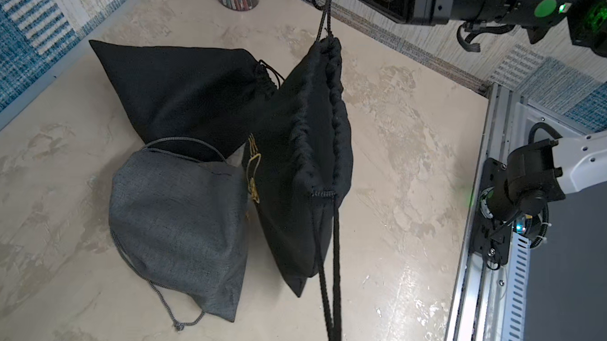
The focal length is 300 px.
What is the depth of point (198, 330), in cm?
39.2
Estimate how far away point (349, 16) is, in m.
0.689
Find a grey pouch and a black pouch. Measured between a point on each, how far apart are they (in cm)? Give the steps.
Grey pouch: at (178, 199), depth ≈ 38.5 cm
Black pouch: at (184, 90), depth ≈ 41.2 cm
Gap in the image plane ≈ 14.0 cm
Depth gap = 41.2 - 38.5 = 2.7 cm
Total distance = sqrt(gap in the image plane^2 + depth gap^2) = sqrt(14.0^2 + 2.7^2) = 14.3 cm
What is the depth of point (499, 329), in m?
0.485
